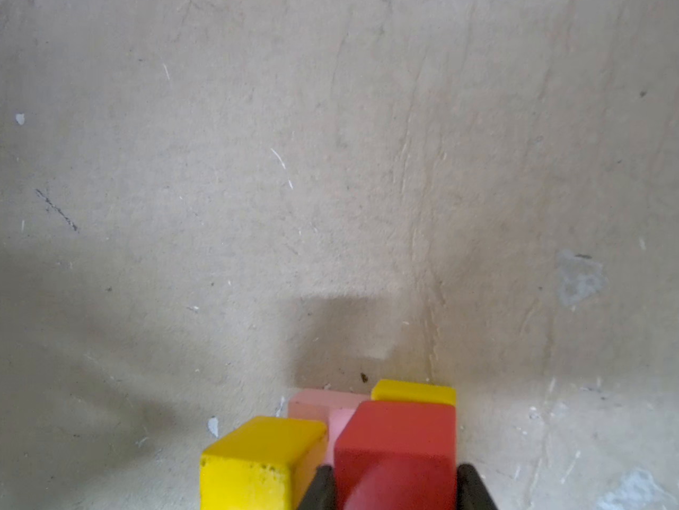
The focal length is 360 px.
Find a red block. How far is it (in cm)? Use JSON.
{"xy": [394, 483], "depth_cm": 8.1}
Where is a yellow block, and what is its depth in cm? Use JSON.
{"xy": [259, 465], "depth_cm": 9.7}
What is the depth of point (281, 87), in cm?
14.4
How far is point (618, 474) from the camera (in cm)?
12.1
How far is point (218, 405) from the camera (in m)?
0.150
